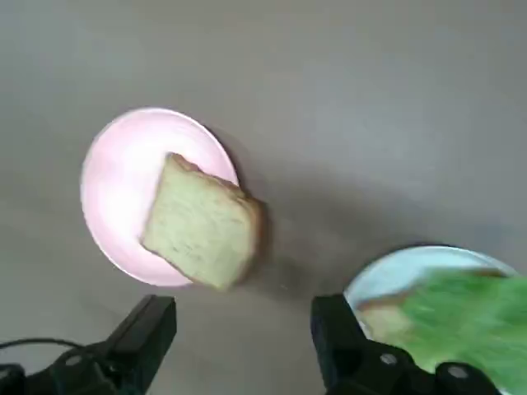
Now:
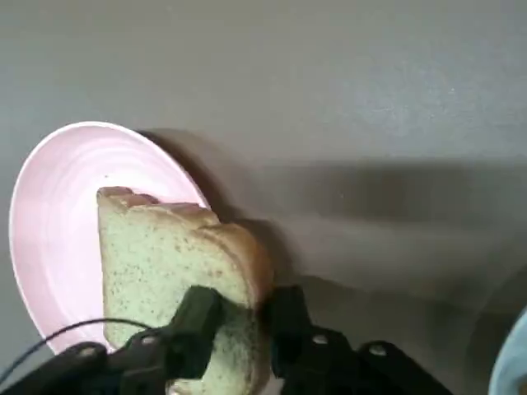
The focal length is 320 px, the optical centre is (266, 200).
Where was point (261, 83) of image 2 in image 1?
[281, 130]
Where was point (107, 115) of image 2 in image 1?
[178, 106]
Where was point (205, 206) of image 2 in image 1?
[235, 185]
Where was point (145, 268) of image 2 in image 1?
[187, 208]
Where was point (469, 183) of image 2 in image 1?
[360, 213]
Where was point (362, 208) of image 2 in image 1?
[311, 210]
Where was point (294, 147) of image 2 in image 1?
[287, 169]
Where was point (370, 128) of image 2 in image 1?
[327, 174]
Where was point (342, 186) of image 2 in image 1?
[305, 196]
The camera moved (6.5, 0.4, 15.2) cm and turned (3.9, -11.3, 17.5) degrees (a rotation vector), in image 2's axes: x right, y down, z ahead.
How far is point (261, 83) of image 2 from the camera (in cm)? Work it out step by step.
Same point in image 1: (281, 130)
Lens distortion: small
Without the rotation = (281, 130) rotated by (-3.9, 11.3, -17.5) degrees = (325, 140)
Parallax in x = 325 − 261 = 64 px
Pixels from centre = 325 − 266 = 59 px
Depth = (focal length × move right − pixels from centre × move ahead) / parallax = (320 × 6.5 − 59 × 15.2) / 64 = (2080 − 896.8) / 64 = 1183.2 / 64 = 18.5 cm
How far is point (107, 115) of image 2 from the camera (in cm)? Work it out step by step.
Same point in image 1: (178, 106)
Lens distortion: small
Without the rotation = (178, 106) rotated by (-3.9, 11.3, -17.5) degrees = (224, 152)
Parallax in x = 224 − 107 = 117 px
Pixels from centre = 224 − 266 = -42 px
Depth = (focal length × move right − pixels from centre × move ahead) / parallax = (320 × 6.5 − (-42) × 15.2) / 117 = (2080 − (-638.4)) / 117 = 2718.4 / 117 = 23.2 cm
